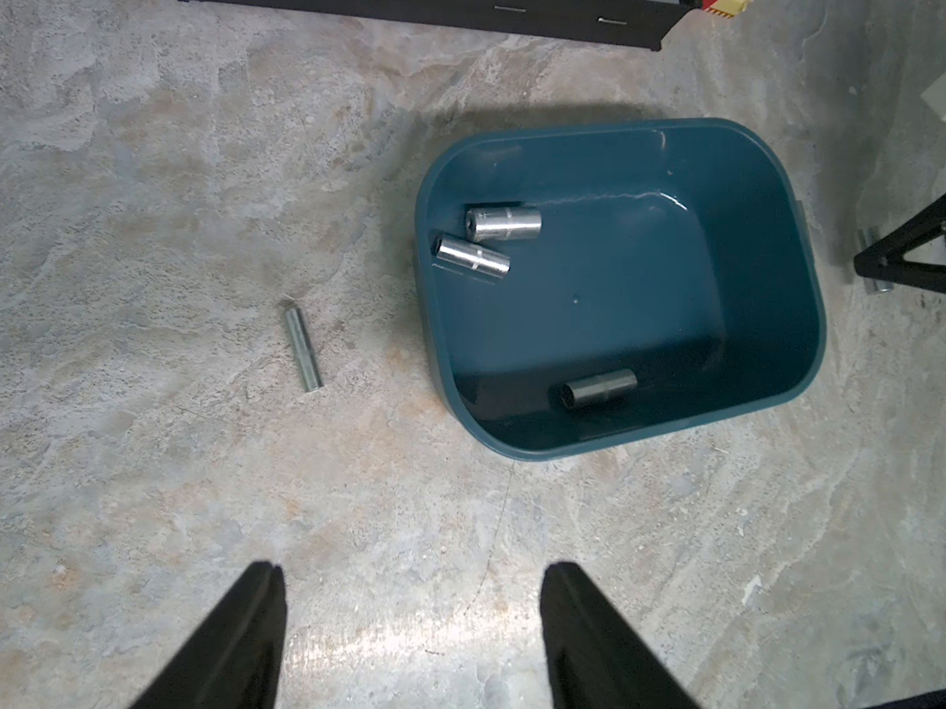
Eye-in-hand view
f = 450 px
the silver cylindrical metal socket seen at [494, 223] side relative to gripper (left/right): Right.
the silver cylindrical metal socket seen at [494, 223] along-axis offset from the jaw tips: 22.1 cm.
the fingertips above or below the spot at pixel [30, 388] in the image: Below.
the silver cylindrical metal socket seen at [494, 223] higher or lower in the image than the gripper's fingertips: Higher.
